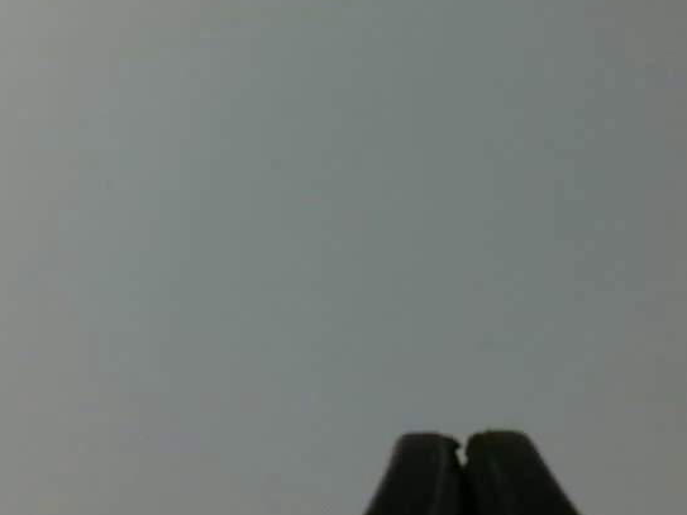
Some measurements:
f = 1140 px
From this vantage point, how far off is the spot at x=415, y=152?
A: 76 centimeters B: 50 centimeters C: 116 centimeters D: 33 centimeters
D
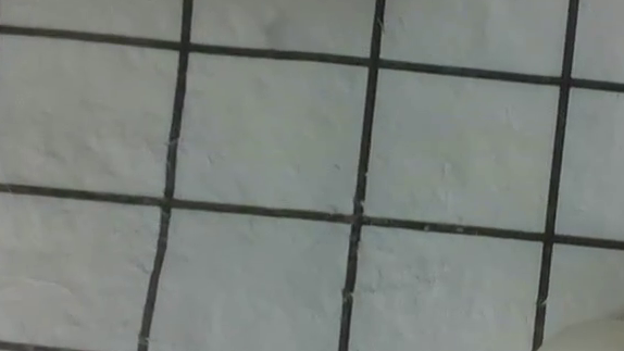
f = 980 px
From this vantage point, how far off is the spot at x=396, y=164?
A: 15 centimeters B: 25 centimeters
B
